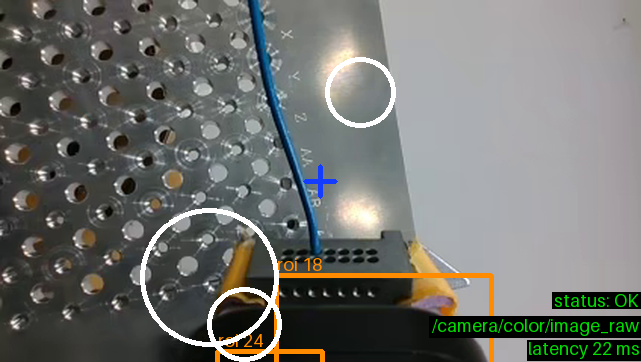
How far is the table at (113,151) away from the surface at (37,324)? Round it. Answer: The direct distance between the table at (113,151) and the surface at (37,324) works out to 0.08 m.
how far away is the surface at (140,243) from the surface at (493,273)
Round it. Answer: Straight-line distance, the surface at (493,273) to the surface at (140,243): 0.19 m.
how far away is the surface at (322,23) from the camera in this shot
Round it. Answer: The camera sees the surface at (322,23) at a depth of 0.22 m.
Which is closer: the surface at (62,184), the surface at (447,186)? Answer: Measured from the camera, the closer of the surface at (62,184) and the surface at (447,186) is the surface at (62,184).
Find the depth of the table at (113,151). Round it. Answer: The camera sees the table at (113,151) at a depth of 0.20 m.
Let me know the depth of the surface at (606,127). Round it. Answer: Looking through the camera, the surface at (606,127) is about 0.27 m away.
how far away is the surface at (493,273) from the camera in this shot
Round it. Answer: Measured from the camera, the surface at (493,273) is 0.26 m away.
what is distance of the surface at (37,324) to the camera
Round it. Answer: The estimated depth of the surface at (37,324) from the camera is 0.19 m.
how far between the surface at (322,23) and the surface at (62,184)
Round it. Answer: The surface at (322,23) and the surface at (62,184) are 0.14 m apart.
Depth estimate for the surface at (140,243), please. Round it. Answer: The surface at (140,243) lies at roughly 0.20 m from the camera.
